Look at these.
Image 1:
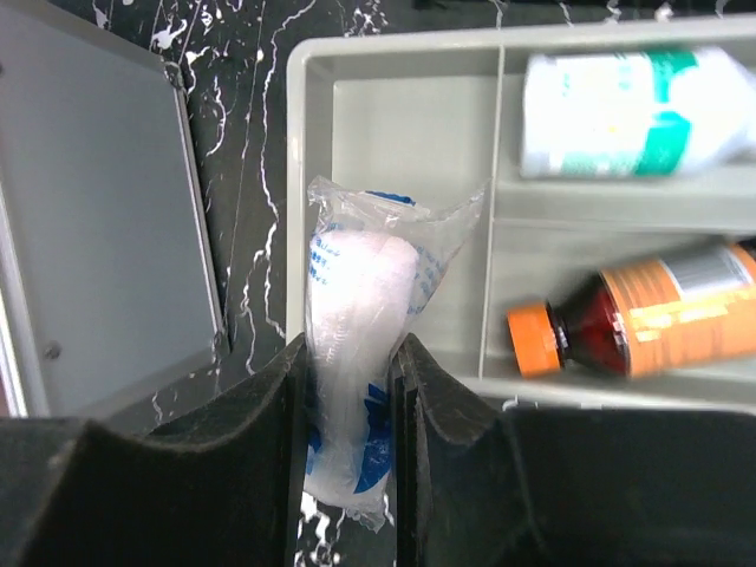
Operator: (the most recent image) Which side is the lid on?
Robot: right
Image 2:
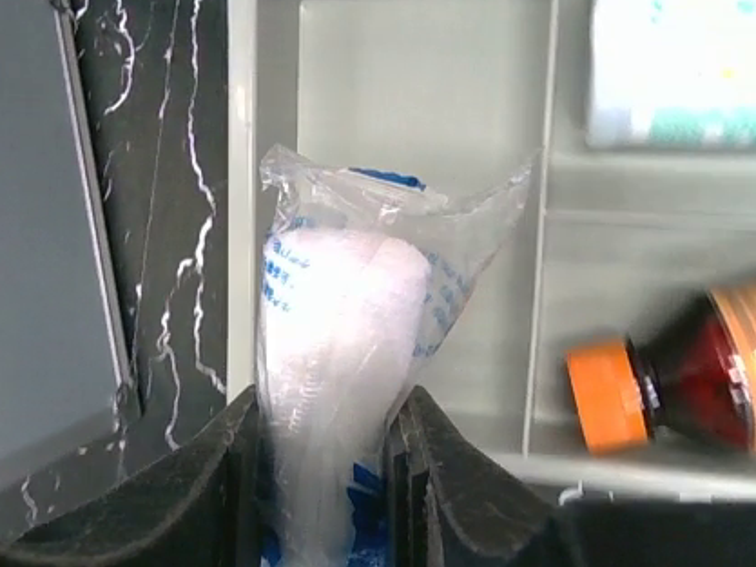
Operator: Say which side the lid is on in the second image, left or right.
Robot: right
